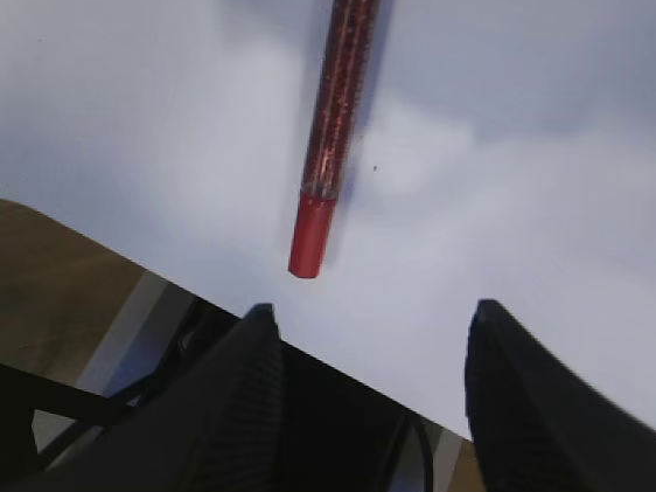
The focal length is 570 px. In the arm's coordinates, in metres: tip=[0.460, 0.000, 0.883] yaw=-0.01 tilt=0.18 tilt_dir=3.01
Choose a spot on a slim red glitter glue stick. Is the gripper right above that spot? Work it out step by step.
Slim red glitter glue stick: pixel (335, 103)
Going straight down, the gripper lands at: (412, 168)
Error right in the image ≈ -0.025 m
Error up in the image ≈ 0.026 m
Image right, in the arm's axes = (cos(yaw), sin(yaw)) = (cos(-0.01), sin(-0.01)) = (1.000, -0.010)
Image up, in the arm's axes = (-sin(yaw), cos(yaw)) = (0.010, 1.000)
Move = error right * image right + error up * image up = -0.025 * (1.000, -0.010) + 0.026 * (0.010, 1.000) = (-0.025, 0.026) m
Target = tip + move = (0.460, 0.000) + (-0.025, 0.026) = (0.435, 0.026) m
Length of the move = sqrt((-0.025)^2 + 0.026^2) = 0.036 m
Lined up (within 0.02 m)? 0.036 >= 0.02, so no
